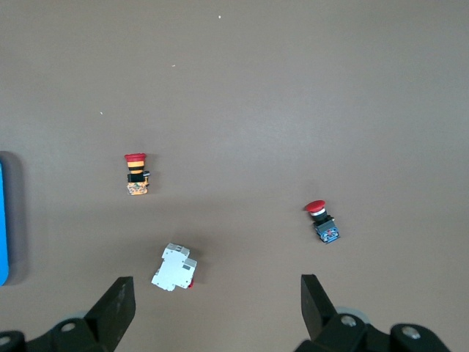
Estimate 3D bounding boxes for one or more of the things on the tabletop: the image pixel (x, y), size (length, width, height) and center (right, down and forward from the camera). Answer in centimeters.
1. red emergency stop button: [315, 206], [3.7, 1.7, 3.2], [15.5, 5.7, 54.5] cm

